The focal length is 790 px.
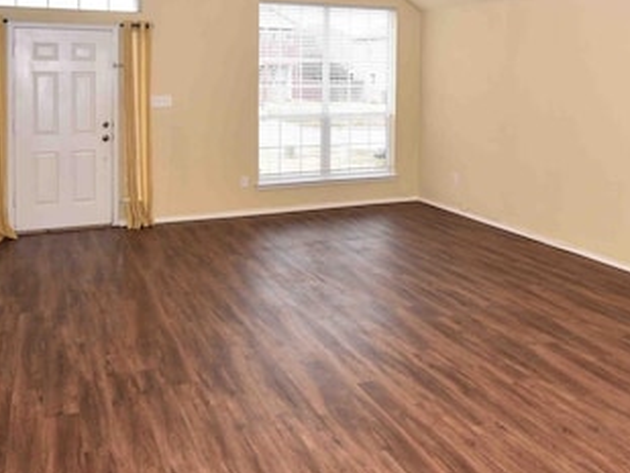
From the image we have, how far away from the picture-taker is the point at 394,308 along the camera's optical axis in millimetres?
5149

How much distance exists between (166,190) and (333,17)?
2.66 m

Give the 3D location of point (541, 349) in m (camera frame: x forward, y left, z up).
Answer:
(4.34, -1.26, -0.63)

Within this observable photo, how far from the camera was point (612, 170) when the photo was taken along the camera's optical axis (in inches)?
246

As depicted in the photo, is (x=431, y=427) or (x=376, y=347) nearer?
(x=431, y=427)

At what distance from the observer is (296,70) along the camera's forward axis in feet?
28.2

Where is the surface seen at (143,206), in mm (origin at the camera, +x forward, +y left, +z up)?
(7846, 1671, 291)

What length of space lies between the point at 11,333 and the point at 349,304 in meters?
2.07

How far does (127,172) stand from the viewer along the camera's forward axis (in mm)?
7806

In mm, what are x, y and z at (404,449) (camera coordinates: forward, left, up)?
(3185, -365, -862)

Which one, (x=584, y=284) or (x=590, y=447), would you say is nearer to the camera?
(x=590, y=447)

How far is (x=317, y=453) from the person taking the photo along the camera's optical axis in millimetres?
3168

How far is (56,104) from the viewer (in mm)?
7520

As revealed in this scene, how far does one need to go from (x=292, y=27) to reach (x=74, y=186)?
2.83 metres

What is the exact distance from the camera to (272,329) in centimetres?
474

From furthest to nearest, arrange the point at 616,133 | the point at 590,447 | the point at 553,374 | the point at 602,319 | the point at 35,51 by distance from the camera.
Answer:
the point at 35,51, the point at 616,133, the point at 602,319, the point at 553,374, the point at 590,447

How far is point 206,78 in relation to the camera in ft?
26.5

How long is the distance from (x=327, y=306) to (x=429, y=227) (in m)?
2.93

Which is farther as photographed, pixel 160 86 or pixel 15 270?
pixel 160 86

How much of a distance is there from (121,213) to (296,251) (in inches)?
83.0

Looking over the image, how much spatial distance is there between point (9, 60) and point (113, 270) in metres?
2.45

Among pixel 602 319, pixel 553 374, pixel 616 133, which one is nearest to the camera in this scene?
pixel 553 374

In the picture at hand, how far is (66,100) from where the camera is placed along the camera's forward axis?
7.56 metres
